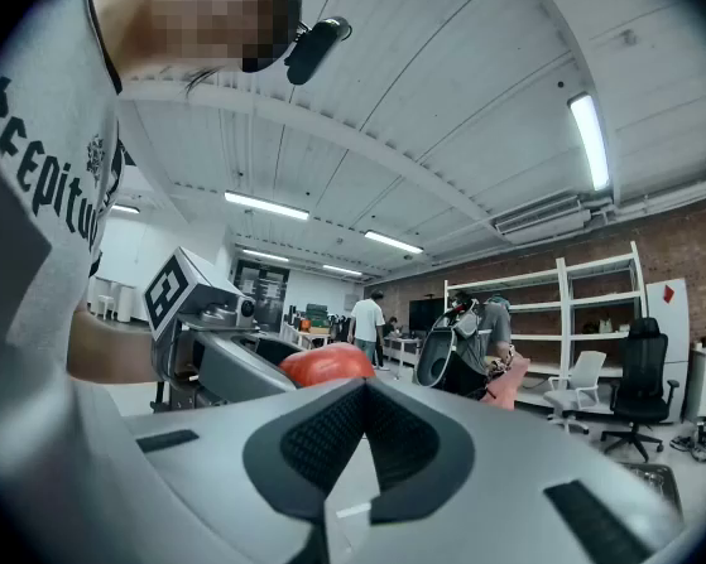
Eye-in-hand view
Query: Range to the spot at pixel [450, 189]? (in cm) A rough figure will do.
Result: 187 cm
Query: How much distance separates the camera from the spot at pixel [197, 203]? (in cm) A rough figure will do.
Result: 276 cm
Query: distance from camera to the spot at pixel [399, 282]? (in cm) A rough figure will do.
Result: 498 cm
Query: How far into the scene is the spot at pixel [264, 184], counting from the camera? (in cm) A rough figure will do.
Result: 227 cm
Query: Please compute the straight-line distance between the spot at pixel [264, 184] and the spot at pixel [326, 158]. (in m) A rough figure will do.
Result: 1.02 m
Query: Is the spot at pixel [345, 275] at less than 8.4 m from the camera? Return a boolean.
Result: true
